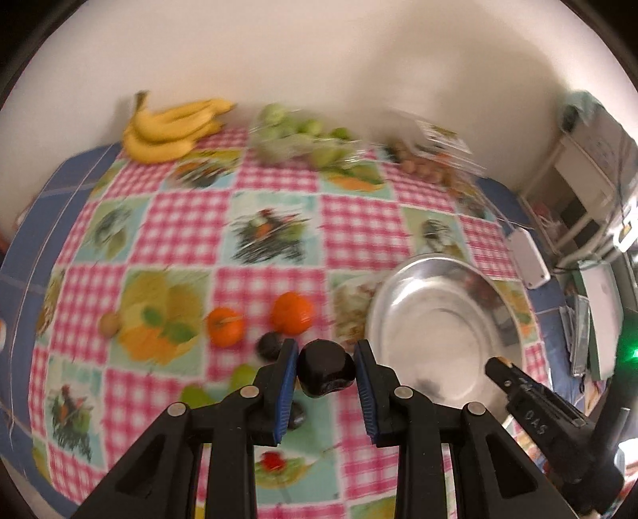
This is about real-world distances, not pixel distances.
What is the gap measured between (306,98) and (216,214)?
0.29 m

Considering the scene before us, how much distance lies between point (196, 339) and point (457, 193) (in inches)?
19.69

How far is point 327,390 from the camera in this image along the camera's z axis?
110 millimetres

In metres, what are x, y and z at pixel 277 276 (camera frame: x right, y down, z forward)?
(-0.049, -0.006, 0.261)

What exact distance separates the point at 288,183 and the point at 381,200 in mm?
140

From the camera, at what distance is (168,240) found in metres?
0.26

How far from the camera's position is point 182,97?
0.31m

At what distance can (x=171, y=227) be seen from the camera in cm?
26.4

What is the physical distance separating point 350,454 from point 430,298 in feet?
0.66

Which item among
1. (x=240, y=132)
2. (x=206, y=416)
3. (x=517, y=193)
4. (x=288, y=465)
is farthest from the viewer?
(x=517, y=193)

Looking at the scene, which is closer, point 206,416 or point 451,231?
point 206,416

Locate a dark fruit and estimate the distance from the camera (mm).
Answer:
[270,345], 206 mm

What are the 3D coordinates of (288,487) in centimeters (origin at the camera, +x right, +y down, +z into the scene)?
(-3.1, 18.3, 15.9)

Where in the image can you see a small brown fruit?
(110,323)

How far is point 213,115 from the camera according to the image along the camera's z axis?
32.8 cm

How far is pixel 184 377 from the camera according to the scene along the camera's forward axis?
191 millimetres

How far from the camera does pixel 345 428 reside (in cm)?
19.7

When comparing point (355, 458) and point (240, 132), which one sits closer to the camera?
point (355, 458)

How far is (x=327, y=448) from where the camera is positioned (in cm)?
18.5

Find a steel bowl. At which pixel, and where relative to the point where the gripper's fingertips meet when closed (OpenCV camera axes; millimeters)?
[431, 319], offset (129, 11, 139)
